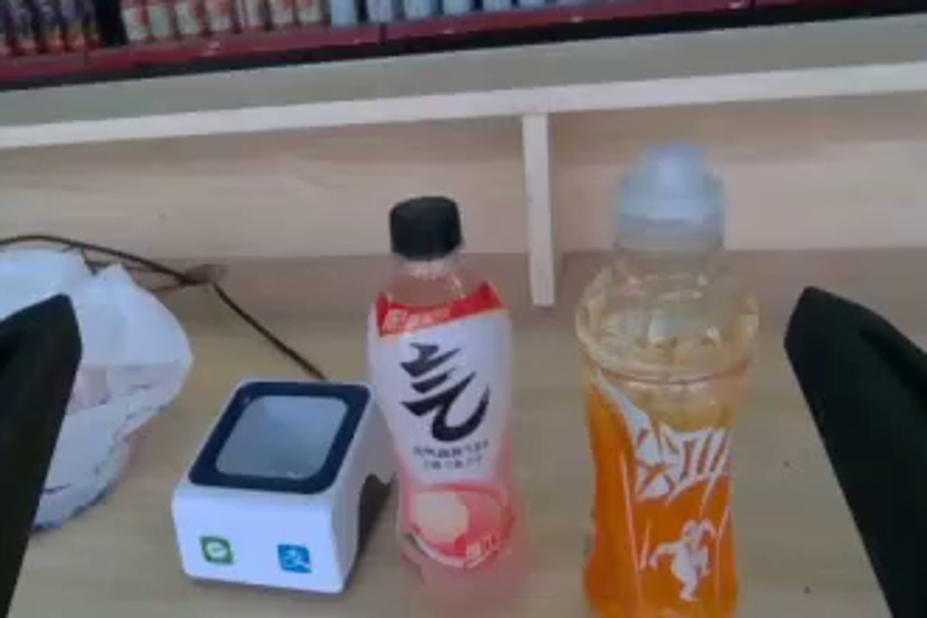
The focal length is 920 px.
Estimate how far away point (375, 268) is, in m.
0.84
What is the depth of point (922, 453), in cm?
9.2
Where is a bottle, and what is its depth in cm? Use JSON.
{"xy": [667, 313], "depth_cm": 32.8}
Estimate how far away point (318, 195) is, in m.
0.85
